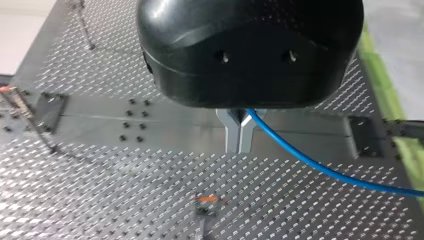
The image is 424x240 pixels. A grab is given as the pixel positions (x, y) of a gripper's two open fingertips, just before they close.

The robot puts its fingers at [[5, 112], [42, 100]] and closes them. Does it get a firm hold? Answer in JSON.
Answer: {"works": true}

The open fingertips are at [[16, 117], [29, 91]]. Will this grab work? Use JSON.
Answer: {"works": true}

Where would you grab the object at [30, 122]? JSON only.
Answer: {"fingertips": [[13, 112], [35, 105]]}

